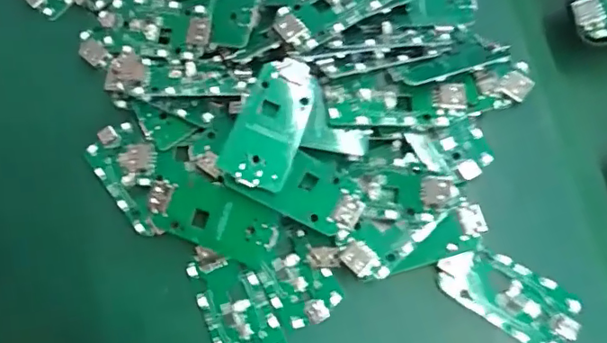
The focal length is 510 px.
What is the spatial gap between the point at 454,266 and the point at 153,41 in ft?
0.618

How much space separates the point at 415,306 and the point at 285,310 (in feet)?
0.203

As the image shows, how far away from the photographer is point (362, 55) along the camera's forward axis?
0.254 m

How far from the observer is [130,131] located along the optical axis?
264mm

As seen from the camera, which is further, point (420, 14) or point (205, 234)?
point (420, 14)

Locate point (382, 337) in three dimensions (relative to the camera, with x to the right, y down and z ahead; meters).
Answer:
(0.038, 0.079, 0.250)

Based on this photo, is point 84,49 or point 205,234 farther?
point 84,49

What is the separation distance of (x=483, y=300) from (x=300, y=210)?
0.094 m

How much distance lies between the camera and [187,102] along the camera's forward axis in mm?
256

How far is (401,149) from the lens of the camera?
26.1 cm

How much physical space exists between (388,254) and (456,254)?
0.107 feet

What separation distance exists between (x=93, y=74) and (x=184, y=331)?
14.5cm

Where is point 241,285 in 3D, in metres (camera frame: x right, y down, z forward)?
(-0.030, 0.055, 0.245)

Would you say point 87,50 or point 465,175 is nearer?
point 465,175

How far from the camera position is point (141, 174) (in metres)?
0.254

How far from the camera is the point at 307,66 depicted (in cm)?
25.1

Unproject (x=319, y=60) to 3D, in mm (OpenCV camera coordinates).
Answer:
(8, -54, 253)

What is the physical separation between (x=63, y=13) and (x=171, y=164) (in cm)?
11.4

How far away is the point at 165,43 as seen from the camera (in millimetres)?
265

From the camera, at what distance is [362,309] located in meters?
0.247

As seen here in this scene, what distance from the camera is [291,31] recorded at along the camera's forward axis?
25.2 cm
